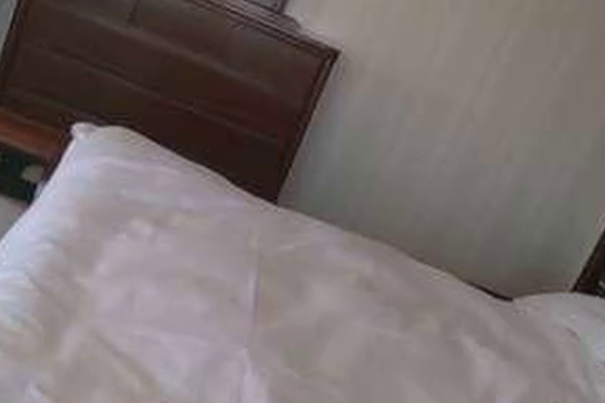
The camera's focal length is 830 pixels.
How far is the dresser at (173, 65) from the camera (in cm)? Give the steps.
Real size ≈ 111.4 cm
Endpoints: (15, 11), (311, 113)
Size in the image = sqrt((311 - 15)^2 + (113 - 11)^2) = 313 px
Depth = focal length * real size / size in the image = 830 * 111.4 / 313 = 295.4 cm
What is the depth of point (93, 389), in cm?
79.9
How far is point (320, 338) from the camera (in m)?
1.12
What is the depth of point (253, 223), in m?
1.48
